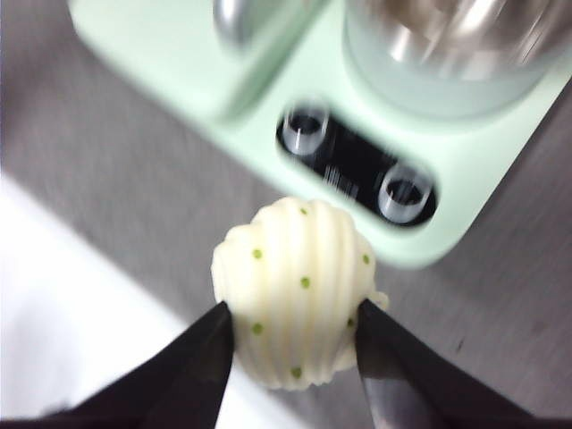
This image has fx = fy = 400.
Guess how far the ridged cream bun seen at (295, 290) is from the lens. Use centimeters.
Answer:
Roughly 11.3 centimetres
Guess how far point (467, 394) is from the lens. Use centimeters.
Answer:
Roughly 7.2 centimetres
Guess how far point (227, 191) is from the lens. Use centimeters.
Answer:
Roughly 37.7 centimetres
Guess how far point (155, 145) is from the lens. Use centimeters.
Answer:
Roughly 39.4 centimetres
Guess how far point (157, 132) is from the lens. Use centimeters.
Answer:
Roughly 39.5 centimetres
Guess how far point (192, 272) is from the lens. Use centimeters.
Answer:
Roughly 37.2 centimetres
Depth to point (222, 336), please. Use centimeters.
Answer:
Roughly 10.3 centimetres
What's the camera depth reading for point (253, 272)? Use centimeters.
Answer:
Roughly 11.5 centimetres
